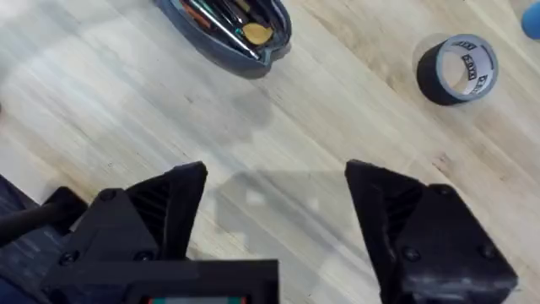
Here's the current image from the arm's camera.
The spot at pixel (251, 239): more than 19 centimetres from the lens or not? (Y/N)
Y
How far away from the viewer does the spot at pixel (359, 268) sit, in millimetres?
About 456 millimetres from the camera.
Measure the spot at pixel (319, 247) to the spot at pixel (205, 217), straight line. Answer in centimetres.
Just about 17.0 centimetres.
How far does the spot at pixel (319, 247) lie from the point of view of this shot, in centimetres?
About 45.0 centimetres from the camera.
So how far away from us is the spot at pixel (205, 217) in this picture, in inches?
The camera is 17.1 inches from the spot at pixel (205, 217).
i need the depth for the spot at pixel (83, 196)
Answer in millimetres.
420 millimetres or so.
